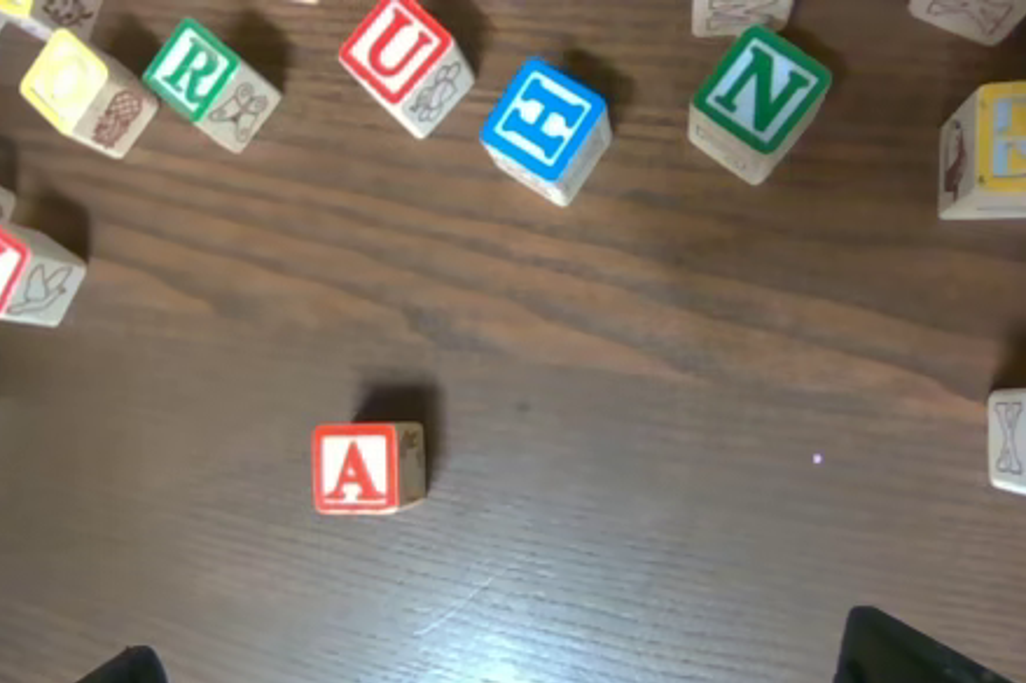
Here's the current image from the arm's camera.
**i need the depth for the red-bordered cube at (x=365, y=454)
I need it in inches.**
9.8 inches.

**I'm wondering whether the red-bordered cube at (x=365, y=454) is less wide than 2 inches. Reply YES or NO.**
YES.

